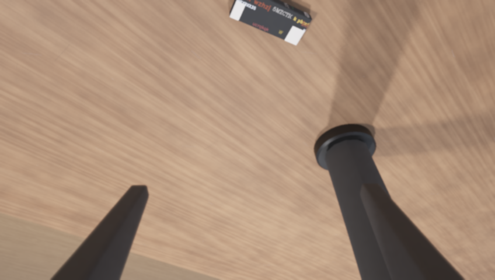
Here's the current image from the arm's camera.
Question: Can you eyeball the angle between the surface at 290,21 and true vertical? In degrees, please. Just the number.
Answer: 90

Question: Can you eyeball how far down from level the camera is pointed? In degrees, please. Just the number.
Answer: 44

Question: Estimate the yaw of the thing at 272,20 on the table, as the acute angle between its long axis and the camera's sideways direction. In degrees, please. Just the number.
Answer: 25

